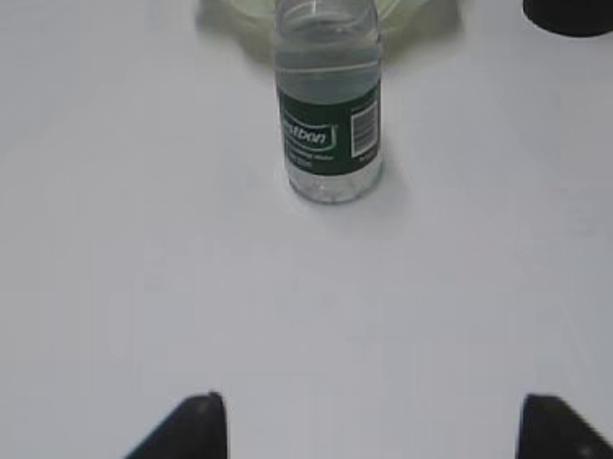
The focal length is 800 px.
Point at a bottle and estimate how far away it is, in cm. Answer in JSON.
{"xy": [327, 30], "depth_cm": 39.6}
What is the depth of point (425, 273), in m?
0.442
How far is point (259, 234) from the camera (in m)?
0.463
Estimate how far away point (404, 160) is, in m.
0.501
